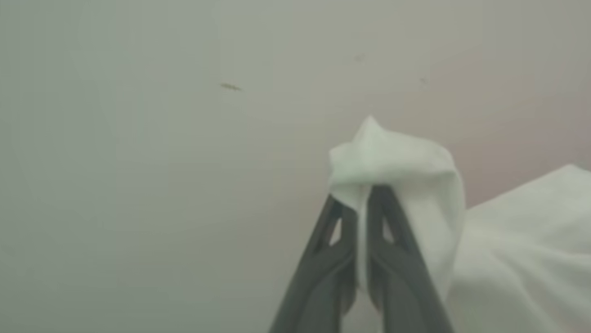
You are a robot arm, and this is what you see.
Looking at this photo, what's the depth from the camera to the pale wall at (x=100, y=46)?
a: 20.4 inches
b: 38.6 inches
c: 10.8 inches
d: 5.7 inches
c: 10.8 inches
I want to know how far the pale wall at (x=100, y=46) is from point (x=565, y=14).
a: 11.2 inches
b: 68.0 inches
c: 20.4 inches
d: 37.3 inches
a: 11.2 inches
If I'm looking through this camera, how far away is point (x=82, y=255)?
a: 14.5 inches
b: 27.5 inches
a: 14.5 inches
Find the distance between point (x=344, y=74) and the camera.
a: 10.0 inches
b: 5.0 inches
a: 10.0 inches
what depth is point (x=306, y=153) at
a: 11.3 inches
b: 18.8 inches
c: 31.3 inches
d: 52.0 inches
a: 11.3 inches
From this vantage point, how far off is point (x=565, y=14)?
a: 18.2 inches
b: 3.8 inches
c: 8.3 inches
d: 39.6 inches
c: 8.3 inches
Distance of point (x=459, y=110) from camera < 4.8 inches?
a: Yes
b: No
b: No
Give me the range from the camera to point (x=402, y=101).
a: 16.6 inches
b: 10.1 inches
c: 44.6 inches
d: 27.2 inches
b: 10.1 inches
